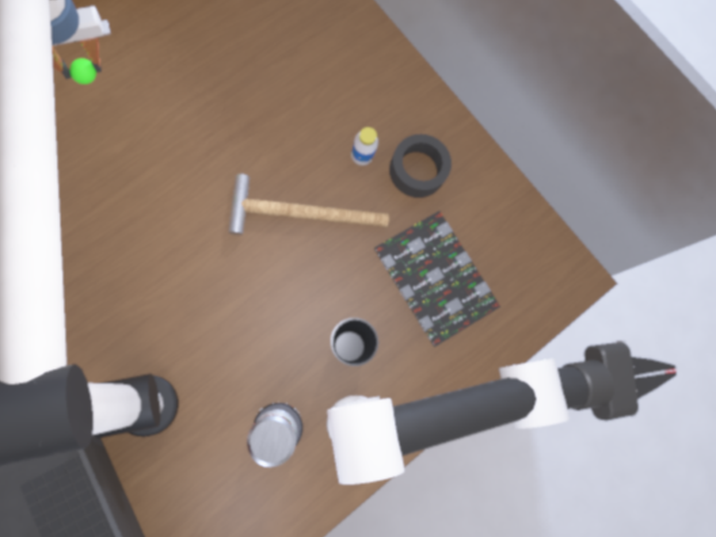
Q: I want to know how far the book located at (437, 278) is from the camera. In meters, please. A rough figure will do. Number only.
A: 1.17
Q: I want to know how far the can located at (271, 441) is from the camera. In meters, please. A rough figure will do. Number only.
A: 0.68
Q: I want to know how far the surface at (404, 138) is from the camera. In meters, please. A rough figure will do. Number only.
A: 1.18
